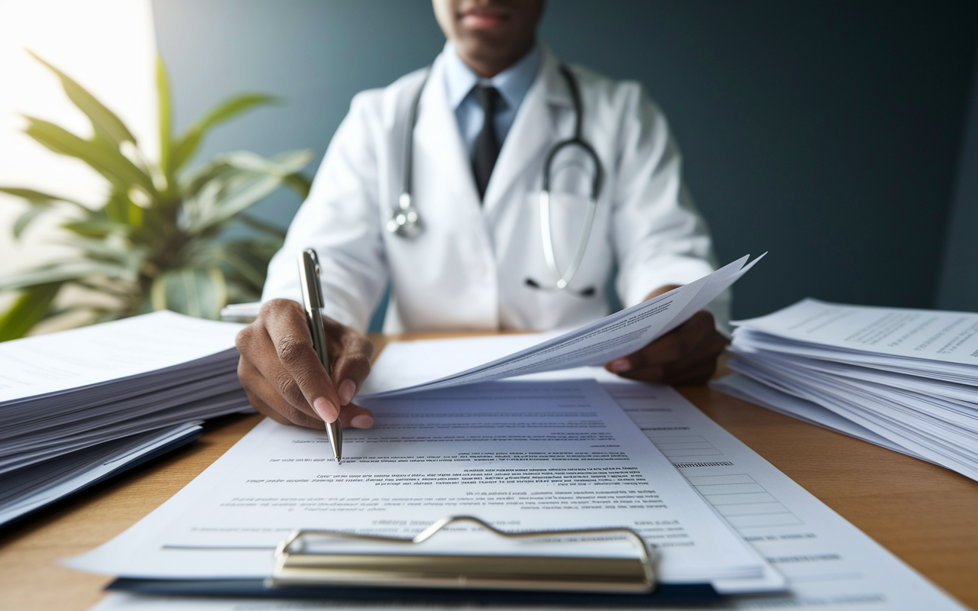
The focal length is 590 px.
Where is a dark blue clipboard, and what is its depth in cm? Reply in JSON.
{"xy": [414, 593], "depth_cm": 22.0}
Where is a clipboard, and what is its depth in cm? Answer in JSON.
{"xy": [449, 574], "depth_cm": 21.8}
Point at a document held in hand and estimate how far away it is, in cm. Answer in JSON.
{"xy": [585, 338], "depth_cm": 31.9}
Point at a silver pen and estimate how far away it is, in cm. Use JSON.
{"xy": [318, 332], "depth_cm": 36.8}
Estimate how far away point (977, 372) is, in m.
0.31
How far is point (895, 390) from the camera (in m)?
0.35
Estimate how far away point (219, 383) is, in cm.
40.3
